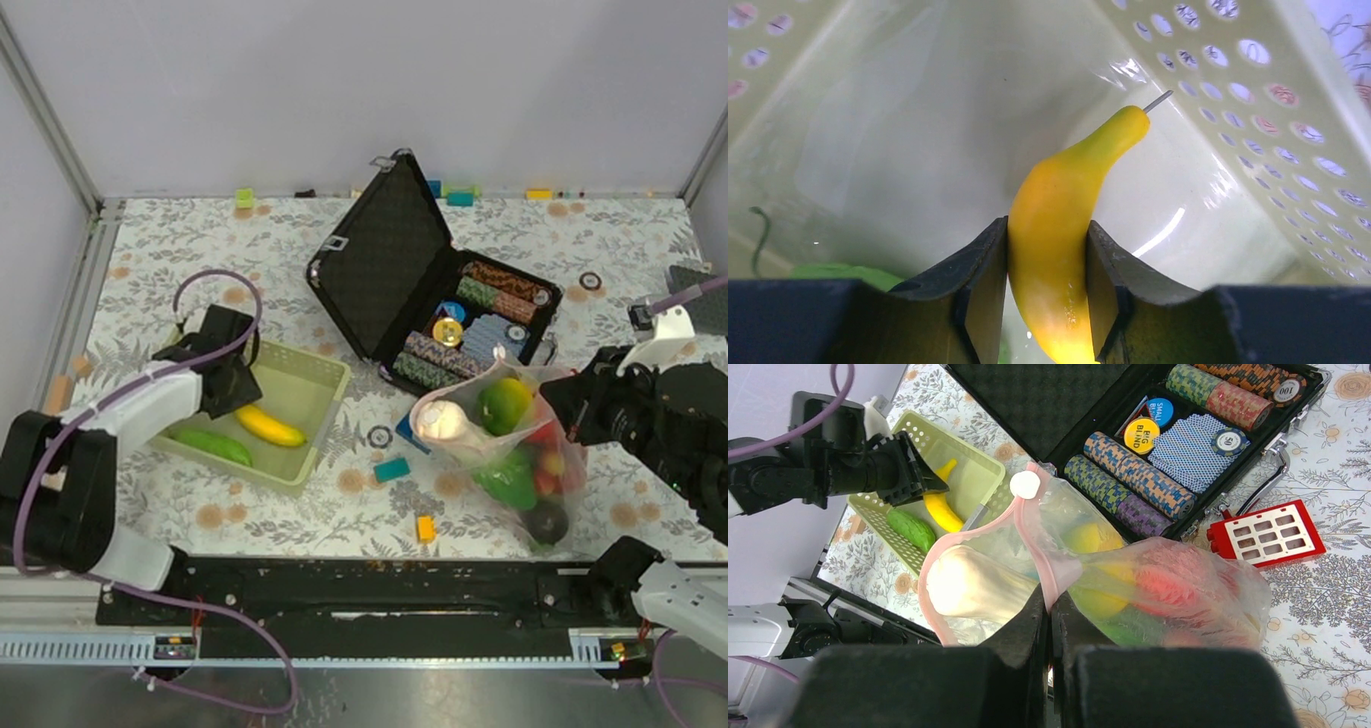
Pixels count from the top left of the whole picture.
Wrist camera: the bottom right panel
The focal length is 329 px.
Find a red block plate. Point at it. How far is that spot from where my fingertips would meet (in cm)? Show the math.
Where the fingertips would meet: at (1050, 590), depth ≈ 14.9 cm
Red block plate: at (1268, 534), depth ≈ 36.1 cm
Ahead = object depth − fingertip depth = 36.1 − 14.9 = 21.2 cm
Right of the fingertips ≈ 24.0 cm
Down from the fingertips ≈ -3.5 cm
Distance = √(ahead² + right² + down²) = √(21.2² + 24.0² + (-3.5)²) = 32.2 cm
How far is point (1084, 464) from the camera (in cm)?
46.1
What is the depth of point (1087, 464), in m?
0.461
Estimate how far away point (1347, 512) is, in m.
0.364
